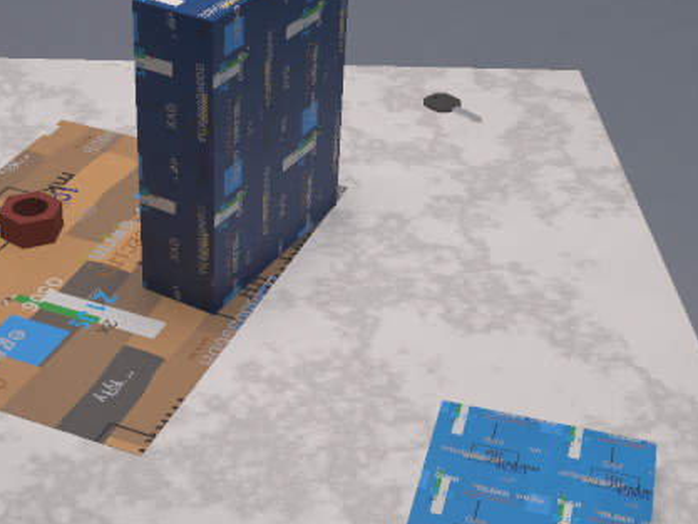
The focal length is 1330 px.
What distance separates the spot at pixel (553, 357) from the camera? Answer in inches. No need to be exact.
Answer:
around 32 inches
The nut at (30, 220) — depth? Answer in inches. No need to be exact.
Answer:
around 35 inches
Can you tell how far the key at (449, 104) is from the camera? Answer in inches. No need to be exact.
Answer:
around 43 inches
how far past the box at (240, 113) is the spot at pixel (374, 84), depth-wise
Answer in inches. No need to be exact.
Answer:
around 13 inches
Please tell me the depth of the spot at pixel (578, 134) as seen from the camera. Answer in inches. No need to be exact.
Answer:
around 42 inches
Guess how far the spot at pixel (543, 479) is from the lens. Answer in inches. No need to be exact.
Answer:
around 28 inches
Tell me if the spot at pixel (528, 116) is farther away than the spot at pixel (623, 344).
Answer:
yes
